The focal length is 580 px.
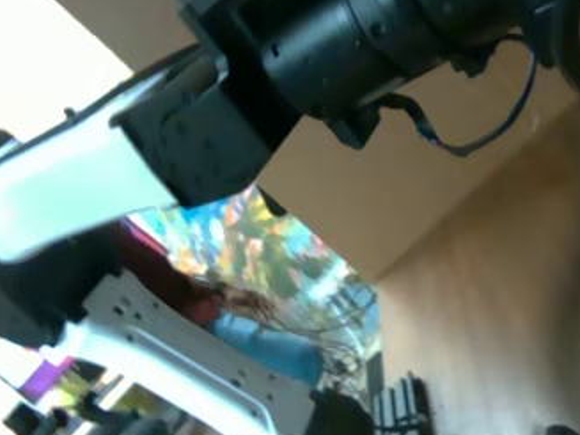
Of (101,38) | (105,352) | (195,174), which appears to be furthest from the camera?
(101,38)

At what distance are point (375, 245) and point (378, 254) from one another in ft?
0.059

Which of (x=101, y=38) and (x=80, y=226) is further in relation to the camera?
(x=101, y=38)

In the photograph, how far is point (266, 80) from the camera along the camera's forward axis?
24.1cm

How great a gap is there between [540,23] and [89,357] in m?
0.379

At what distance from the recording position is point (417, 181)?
3.085 ft

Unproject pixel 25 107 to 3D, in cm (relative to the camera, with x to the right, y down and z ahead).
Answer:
(-105.8, -44.2, 248.9)

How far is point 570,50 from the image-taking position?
155 mm

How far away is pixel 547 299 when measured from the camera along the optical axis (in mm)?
593

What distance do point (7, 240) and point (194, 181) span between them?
17.0 cm

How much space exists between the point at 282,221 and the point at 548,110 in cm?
171.1

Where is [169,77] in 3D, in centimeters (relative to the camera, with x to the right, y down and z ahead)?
(-5.2, -6.2, 26.5)

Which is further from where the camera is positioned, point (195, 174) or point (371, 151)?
point (371, 151)

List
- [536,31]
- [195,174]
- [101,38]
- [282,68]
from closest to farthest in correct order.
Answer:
[536,31]
[282,68]
[195,174]
[101,38]

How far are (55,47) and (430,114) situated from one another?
1.937m

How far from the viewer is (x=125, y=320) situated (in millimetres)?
436

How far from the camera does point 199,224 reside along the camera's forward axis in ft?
8.384

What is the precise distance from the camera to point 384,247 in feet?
3.242

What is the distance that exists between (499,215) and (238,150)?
651mm

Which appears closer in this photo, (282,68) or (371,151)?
(282,68)

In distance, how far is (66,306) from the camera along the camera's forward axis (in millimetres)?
422

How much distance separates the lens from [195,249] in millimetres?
2596

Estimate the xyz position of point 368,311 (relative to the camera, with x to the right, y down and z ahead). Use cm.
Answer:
(36.1, 43.0, 260.2)
